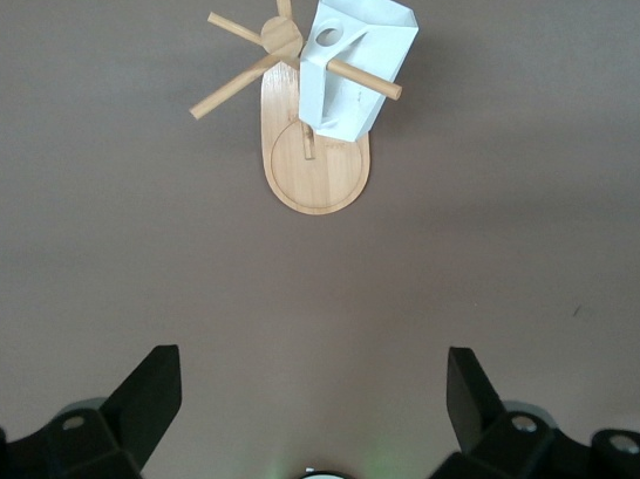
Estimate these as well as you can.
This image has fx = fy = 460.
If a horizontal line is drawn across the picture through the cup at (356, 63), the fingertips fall below it.
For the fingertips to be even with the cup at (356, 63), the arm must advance 6.9 in.
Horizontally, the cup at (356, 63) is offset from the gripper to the right.
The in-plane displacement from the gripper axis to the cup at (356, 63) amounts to 0.8 in to the right and 5.8 in up.
